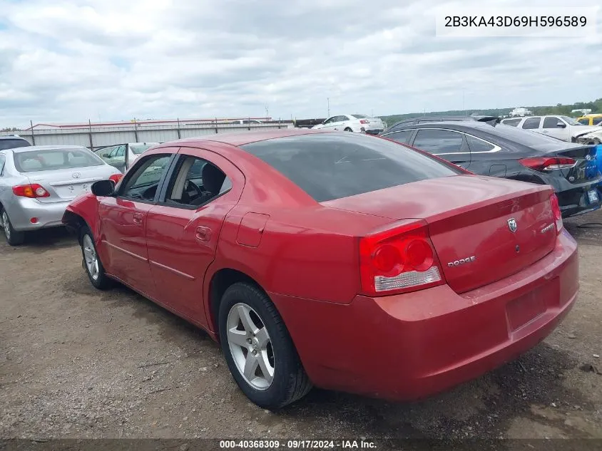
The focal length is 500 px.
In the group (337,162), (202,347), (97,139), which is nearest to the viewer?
(337,162)

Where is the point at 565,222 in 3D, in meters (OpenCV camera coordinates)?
(3.79, -0.04, 7.15)

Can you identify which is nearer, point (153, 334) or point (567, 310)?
point (567, 310)

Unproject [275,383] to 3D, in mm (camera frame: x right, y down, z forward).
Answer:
(-131, 819, 2590)

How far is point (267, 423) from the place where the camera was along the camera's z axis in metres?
2.66

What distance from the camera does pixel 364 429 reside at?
8.39 ft

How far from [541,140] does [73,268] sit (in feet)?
19.8

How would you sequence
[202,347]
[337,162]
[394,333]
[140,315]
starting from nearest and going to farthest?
[394,333], [337,162], [202,347], [140,315]

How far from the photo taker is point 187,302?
333 centimetres

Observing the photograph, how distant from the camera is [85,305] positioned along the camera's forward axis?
15.7 ft

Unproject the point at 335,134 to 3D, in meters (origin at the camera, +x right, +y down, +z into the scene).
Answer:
(0.25, -0.67, 3.65)

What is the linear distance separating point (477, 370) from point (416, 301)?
446mm

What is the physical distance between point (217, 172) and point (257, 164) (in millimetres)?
345

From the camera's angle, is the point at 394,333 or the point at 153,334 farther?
the point at 153,334

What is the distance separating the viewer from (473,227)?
7.48 feet

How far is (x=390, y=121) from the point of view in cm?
3321

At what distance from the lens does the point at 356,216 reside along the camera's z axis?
2287 mm

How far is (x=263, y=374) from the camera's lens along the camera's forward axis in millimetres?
2758

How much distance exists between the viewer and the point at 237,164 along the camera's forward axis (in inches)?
120

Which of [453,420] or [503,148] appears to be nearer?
[453,420]

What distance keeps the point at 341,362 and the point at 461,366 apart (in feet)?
1.70

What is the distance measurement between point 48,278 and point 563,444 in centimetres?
551

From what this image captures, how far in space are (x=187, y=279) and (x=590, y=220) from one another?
628 cm
